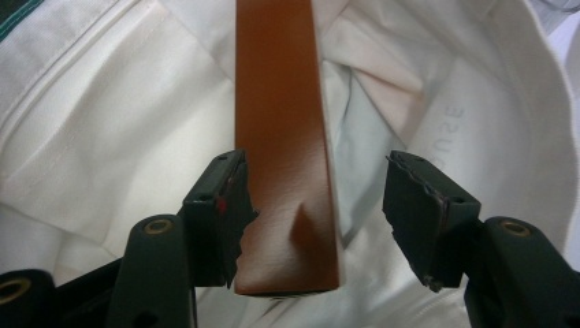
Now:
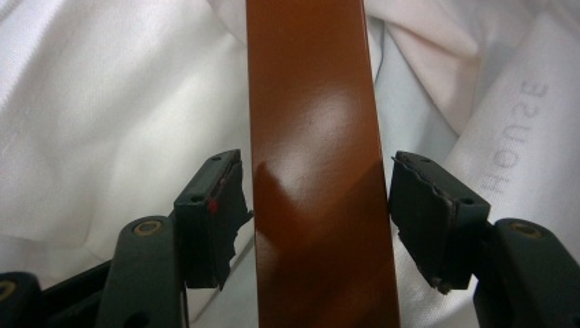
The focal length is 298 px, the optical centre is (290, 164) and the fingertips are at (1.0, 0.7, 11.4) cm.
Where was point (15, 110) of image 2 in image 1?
[69, 129]
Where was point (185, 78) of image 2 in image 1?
[192, 112]
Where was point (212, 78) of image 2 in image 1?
[213, 112]
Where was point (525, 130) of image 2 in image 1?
[449, 143]
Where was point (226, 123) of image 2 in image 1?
[223, 148]
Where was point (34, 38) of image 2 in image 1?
[85, 82]
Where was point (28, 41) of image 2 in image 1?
[81, 85]
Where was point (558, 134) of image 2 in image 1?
[473, 145]
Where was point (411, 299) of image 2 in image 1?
[367, 285]
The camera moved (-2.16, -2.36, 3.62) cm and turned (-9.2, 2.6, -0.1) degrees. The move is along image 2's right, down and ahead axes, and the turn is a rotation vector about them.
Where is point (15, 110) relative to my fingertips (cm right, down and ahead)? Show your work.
Match in image 1: (69, 129)
Lens distortion: small
Corrected for the turn = (69, 129) rotated by (9.2, -2.6, 0.1) degrees = (39, 76)
Disparity in y = 76 - 110 = -34 px
Pixels from centre = 76 - 164 = -88 px
Depth = (focal length × move down - pixels from centre × move ahead) / disparity = (298 × (-2.36) - (-88) × 3.62) / (-34) = (-703.28 - (-318.56)) / (-34) = -384.72 / (-34) = 11.3 cm
Right of the camera = (x - centre x) × depth / focal length = (15 - 290) × 11.3 / 298 = -10.4 cm
Down from the camera = (y - centre y) × depth / focal length = (110 - 164) × 11.3 / 298 = -2.0 cm
From the fingertips = (right, down, depth) - fingertips = (-10.4, -2.0, 11.3) - (1.0, 0.7, 11.4) = (-11.4, -2.7, -0.1) cm
Between the fingers? no
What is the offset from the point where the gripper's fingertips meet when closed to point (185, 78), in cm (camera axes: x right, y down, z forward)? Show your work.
Match in image 1: (192, 112)
Lens distortion: small
Corrected for the turn = (192, 112) rotated by (9.2, -2.6, 0.1) degrees = (172, 59)
Disparity in y = 59 - 78 = -19 px
Pixels from centre = 59 - 164 = -105 px
Depth = (focal length × move down - pixels from centre × move ahead) / disparity = (298 × (-2.36) - (-105) × 3.62) / (-19) = (-703.28 - (-380.1)) / (-19) = -323.18 / (-19) = 17.0 cm
Right of the camera = (x - centre x) × depth / focal length = (185 - 290) × 17.0 / 298 = -6.0 cm
Down from the camera = (y - centre y) × depth / focal length = (78 - 164) × 17.0 / 298 = -4.9 cm
From the fingertips = (right, down, depth) - fingertips = (-6.0, -4.9, 17.0) - (1.0, 0.7, 11.4) = (-7.0, -5.6, 5.6) cm
Between the fingers? no
